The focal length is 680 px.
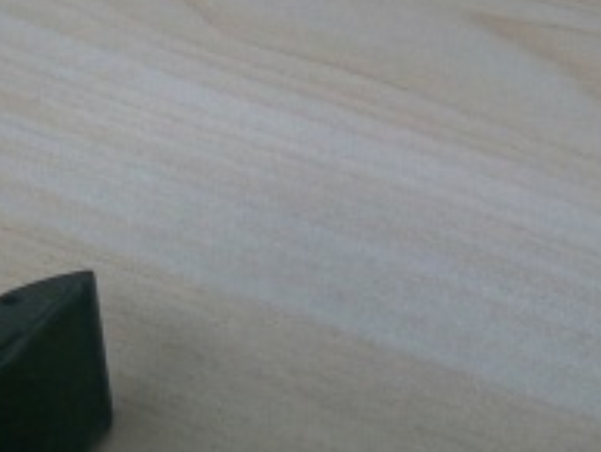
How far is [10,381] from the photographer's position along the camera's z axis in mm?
67

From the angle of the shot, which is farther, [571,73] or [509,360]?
[571,73]

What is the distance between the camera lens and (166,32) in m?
0.138

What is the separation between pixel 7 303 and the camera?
0.076 m

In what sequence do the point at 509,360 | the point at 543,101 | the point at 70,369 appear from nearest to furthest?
the point at 70,369, the point at 509,360, the point at 543,101

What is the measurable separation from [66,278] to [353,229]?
4.8 cm

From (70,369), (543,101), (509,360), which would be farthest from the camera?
(543,101)

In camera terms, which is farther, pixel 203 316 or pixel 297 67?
pixel 297 67

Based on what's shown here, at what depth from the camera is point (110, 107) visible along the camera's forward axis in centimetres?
13.0

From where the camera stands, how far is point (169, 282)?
0.111 meters

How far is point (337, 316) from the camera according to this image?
10.5 centimetres

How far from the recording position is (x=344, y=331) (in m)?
0.104

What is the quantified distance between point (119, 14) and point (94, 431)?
87 mm

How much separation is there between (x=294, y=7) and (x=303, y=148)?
3.5cm

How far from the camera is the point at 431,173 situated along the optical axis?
117 millimetres

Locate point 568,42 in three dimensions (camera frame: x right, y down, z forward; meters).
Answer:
(0.052, -0.036, 0.128)

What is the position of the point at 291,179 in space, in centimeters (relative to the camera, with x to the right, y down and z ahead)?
(-0.1, -0.8, 11.8)

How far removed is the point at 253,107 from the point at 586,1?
0.071 meters

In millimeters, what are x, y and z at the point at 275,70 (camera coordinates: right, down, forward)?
(-4, -29, 131)

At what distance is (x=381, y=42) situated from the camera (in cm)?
13.2

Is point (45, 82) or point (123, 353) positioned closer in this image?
point (123, 353)

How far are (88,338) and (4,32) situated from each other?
0.086m

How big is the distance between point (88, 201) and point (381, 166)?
1.99 inches
